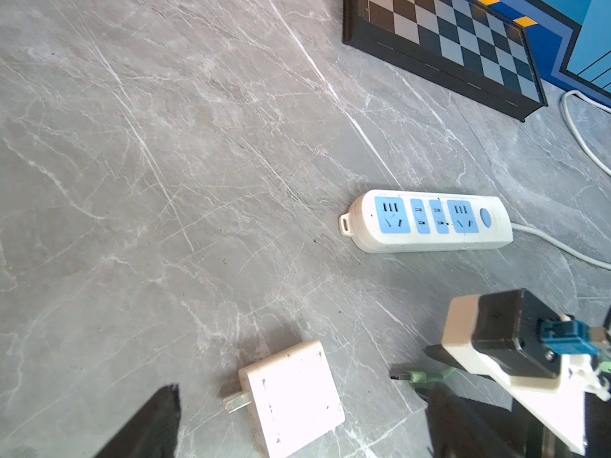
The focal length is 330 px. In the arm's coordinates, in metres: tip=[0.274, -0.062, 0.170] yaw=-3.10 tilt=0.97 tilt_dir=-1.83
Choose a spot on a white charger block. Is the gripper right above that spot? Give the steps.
White charger block: at (291, 386)
Going straight down, the gripper lands at: (215, 390)
Gap right in the image ~ 0.043 m
Gap up in the image ~ 0.002 m
Image right, in the arm's axes = (cos(yaw), sin(yaw)) = (cos(-3.10), sin(-3.10)) = (-0.999, -0.042)
Image up, in the arm's axes = (-sin(yaw), cos(yaw)) = (0.042, -0.999)
Move = gap right * image right + gap up * image up = 0.043 * (-0.999, -0.042) + 0.002 * (0.042, -0.999) = (-0.043, -0.004) m
Goal = tip + move = (0.274, -0.062) + (-0.043, -0.004) = (0.231, -0.066) m
Distance to move = sqrt((-0.043)**2 + (-0.004)**2) = 0.043 m
Lined up (within 0.02 m)? 0.043 >= 0.02, so no
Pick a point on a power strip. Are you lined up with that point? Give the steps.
Power strip: at (392, 219)
Going straight down, the gripper lands at: (215, 390)
Gap right in the image ~ 0.138 m
Gap up in the image ~ 0.129 m
Image right, in the arm's axes = (cos(yaw), sin(yaw)) = (cos(-3.10), sin(-3.10)) = (-0.999, -0.042)
Image up, in the arm's axes = (-sin(yaw), cos(yaw)) = (0.042, -0.999)
Move = gap right * image right + gap up * image up = 0.138 * (-0.999, -0.042) + 0.129 * (0.042, -0.999) = (-0.132, -0.135) m
Goal = tip + move = (0.274, -0.062) + (-0.132, -0.135) = (0.142, -0.197) m
Distance to move = sqrt((-0.132)**2 + (-0.135)**2) = 0.189 m
Lined up (within 0.02 m)? 0.189 >= 0.02, so no
